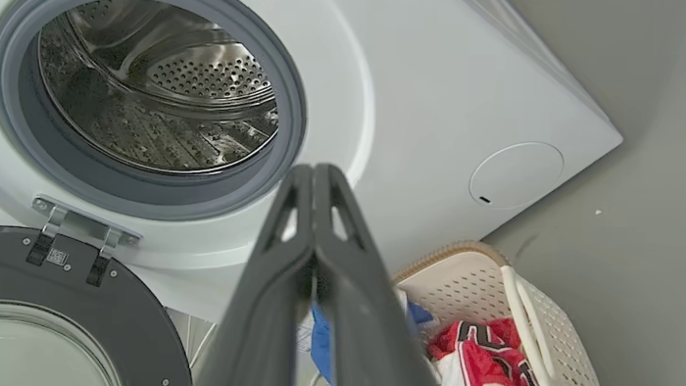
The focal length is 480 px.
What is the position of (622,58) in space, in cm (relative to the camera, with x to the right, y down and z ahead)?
(38.2, -18.6, 67.3)

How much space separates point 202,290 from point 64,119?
313 millimetres

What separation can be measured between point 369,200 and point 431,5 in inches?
9.96

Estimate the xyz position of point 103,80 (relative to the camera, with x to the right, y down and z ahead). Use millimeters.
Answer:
(-450, -210, 858)

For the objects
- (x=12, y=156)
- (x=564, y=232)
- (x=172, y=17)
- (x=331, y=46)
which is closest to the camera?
(x=331, y=46)

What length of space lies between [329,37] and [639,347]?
1.460ft

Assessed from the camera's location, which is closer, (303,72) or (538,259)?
(303,72)

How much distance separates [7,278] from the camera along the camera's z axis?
0.540m

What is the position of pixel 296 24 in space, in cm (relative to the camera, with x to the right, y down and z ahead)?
(-4.7, -16.6, 46.0)

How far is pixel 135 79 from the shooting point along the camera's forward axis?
2.886 feet

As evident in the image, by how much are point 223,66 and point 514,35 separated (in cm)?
55.6

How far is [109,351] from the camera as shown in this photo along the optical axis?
1.894ft

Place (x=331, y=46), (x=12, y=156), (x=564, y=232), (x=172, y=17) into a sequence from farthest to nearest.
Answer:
(x=172, y=17)
(x=564, y=232)
(x=12, y=156)
(x=331, y=46)

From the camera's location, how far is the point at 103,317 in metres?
0.588

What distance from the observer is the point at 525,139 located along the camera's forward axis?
1.870 ft

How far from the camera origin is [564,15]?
2.596 ft

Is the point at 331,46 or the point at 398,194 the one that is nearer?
the point at 331,46

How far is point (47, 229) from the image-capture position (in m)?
0.592

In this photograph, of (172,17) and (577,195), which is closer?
(577,195)

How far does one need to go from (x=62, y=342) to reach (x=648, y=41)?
2.728 feet

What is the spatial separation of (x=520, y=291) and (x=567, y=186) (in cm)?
25.3

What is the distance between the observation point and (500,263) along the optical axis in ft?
1.644

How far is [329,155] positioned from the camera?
0.573 meters
